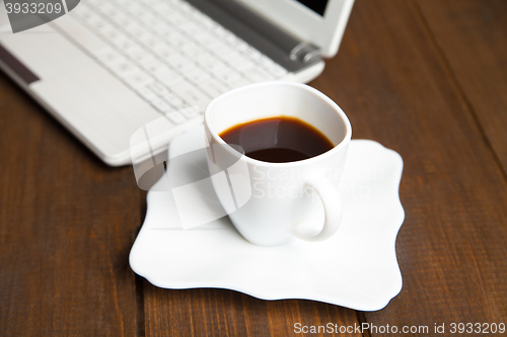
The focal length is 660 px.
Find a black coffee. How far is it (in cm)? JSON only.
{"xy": [278, 140], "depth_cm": 41.0}
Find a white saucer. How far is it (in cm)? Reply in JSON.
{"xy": [292, 262], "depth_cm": 38.9}
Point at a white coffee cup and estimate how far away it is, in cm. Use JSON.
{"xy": [279, 184], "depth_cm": 35.9}
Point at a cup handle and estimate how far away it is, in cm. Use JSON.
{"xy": [328, 209], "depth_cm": 35.8}
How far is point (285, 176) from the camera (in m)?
0.355
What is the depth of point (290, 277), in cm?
37.7
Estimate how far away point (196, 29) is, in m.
0.551
